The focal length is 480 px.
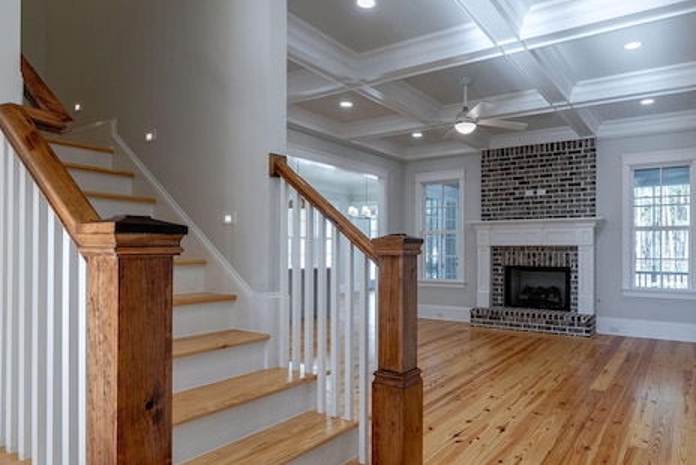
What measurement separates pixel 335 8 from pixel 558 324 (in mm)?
5003

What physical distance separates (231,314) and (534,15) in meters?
3.24

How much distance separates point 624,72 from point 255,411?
5017 mm

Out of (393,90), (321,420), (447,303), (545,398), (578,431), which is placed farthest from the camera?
(447,303)

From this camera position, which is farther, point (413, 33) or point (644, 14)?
point (413, 33)

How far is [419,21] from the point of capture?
13.2 ft

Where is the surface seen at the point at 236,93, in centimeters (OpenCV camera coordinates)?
(-64, -80, 286)

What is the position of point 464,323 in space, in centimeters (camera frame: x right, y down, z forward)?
(190, 147, 755)

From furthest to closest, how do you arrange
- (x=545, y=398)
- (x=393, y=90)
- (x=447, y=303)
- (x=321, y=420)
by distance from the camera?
(x=447, y=303) > (x=393, y=90) > (x=545, y=398) > (x=321, y=420)

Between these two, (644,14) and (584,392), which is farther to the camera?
(584,392)

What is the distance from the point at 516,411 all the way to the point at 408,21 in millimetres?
3273

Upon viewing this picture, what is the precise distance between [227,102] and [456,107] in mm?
4042

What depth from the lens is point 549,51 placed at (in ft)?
14.1

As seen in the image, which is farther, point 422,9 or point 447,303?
point 447,303

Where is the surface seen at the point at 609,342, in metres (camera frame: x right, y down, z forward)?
(3.39, 1.43, 5.82)

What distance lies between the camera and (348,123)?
23.2 ft

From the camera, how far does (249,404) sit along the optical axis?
6.80ft

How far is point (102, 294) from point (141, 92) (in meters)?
2.77

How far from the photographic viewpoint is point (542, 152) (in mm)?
7043

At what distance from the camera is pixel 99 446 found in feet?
3.76

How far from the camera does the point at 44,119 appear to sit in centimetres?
180

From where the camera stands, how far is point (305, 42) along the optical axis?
432 cm

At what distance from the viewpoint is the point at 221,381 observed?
7.47ft
